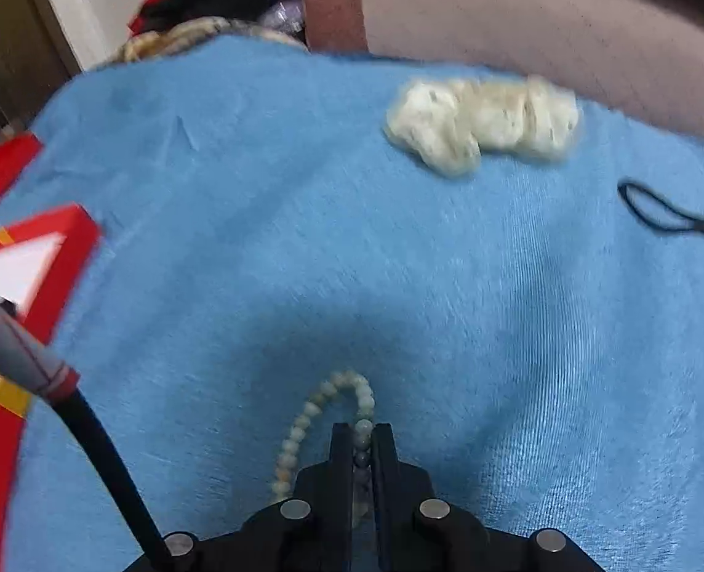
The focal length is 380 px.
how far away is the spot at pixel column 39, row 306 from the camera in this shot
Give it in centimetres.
16.8 cm
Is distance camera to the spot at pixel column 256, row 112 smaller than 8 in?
no
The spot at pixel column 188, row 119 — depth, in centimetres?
29.9 cm
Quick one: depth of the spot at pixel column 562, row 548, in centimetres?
5.4 cm
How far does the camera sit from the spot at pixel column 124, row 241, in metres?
0.220 m
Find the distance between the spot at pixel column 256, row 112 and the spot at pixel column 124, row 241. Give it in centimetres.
15.7 cm
